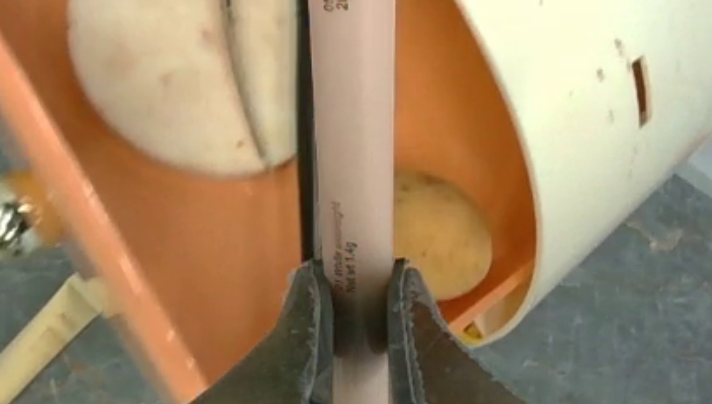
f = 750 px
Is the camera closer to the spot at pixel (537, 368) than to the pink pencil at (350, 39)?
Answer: no
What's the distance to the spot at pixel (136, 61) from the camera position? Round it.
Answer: 22 centimeters
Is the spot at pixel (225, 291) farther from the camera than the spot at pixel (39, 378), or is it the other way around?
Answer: the spot at pixel (39, 378)
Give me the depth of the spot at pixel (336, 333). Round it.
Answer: 13 centimeters
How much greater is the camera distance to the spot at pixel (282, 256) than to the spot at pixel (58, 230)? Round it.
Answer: 5 centimeters
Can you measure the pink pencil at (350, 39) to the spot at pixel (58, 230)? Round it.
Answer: 11 centimeters
